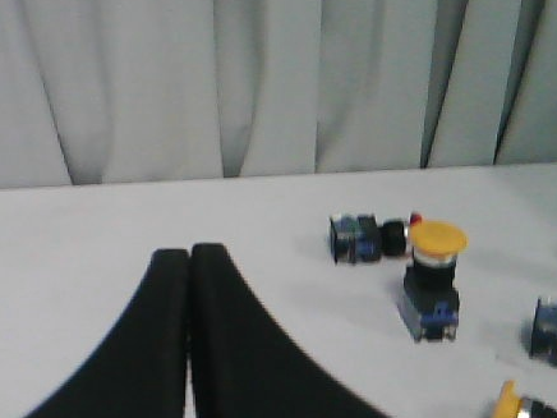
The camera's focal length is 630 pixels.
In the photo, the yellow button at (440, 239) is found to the right of the gripper.
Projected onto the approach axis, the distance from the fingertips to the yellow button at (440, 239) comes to 264mm.
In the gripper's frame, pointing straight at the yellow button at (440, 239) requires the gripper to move down.
